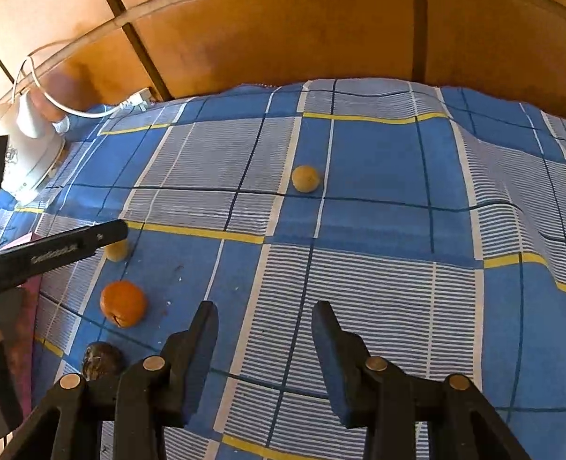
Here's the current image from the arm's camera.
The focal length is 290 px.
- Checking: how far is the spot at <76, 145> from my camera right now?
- Its depth is about 16.0in.
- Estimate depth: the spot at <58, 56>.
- The depth is 12.9in.
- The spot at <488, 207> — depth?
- Somewhere near 7.5in.
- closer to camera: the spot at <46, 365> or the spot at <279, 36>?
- The spot at <46, 365> is closer.
